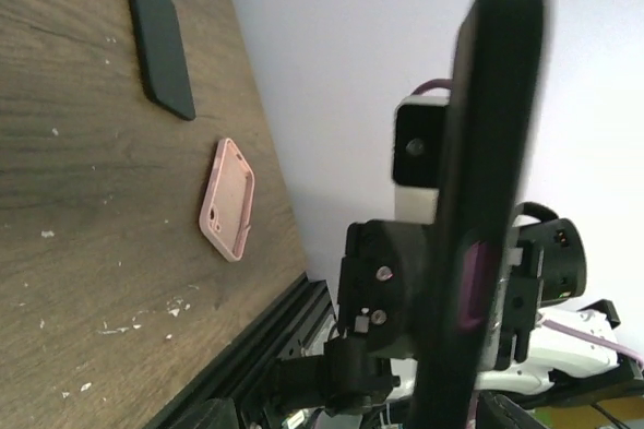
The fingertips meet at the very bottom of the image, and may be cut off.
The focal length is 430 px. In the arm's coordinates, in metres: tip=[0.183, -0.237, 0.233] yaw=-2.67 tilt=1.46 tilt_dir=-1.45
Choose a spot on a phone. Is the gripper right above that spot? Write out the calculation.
Phone: pixel (480, 197)
Where the gripper would land: (356, 421)
Offset right in the picture ~ -0.037 m, after correcting for the viewing angle (in raw pixels, the point is right of the landing spot)
Offset up in the picture ~ 0.020 m
Picture right, in the arm's axes = (cos(yaw), sin(yaw)) = (cos(-2.67), sin(-2.67)) = (-0.891, -0.454)
Picture up, in the arm's axes = (-sin(yaw), cos(yaw)) = (0.454, -0.891)
Move = offset right * picture right + offset up * picture up = -0.037 * (-0.891, -0.454) + 0.020 * (0.454, -0.891) = (0.042, -0.001) m
Target = tip + move = (0.183, -0.237) + (0.042, -0.001) = (0.225, -0.238) m
Distance to move = sqrt(0.042**2 + (-0.001)**2) = 0.042 m
Lined up (within 0.02 m)? 0.042 >= 0.02, so no
